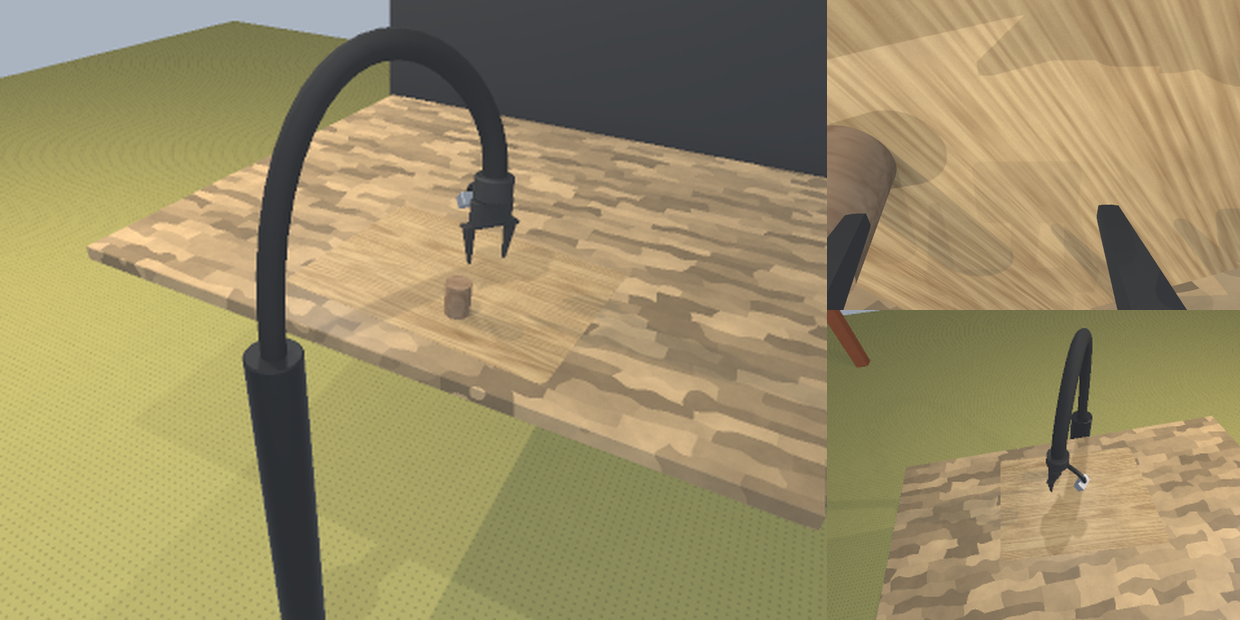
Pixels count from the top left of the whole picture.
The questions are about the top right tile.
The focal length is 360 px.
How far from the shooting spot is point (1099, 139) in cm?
16.5

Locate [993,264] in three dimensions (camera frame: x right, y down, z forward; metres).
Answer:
(-0.026, 0.071, 0.234)

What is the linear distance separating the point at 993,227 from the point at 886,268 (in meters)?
0.085

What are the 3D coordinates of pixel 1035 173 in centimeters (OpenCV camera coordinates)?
(0.1, 0.9, 17.9)

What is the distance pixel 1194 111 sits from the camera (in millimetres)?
156

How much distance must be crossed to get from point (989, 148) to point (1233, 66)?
104mm

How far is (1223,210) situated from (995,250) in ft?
0.425

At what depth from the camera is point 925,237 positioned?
0.700 feet

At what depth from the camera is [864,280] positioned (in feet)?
0.804

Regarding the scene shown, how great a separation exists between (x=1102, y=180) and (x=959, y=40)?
97mm

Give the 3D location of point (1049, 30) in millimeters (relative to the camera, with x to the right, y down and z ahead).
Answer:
(6, -44, 131)

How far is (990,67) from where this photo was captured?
140 millimetres

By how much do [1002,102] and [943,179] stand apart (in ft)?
0.182

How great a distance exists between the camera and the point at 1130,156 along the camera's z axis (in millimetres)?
173

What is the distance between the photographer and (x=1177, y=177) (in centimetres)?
18.3

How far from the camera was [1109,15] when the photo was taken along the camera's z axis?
0.128 m

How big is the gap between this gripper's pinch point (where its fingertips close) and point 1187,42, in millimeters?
97

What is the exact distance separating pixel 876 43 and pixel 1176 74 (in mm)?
114

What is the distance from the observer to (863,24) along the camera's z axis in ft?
0.417
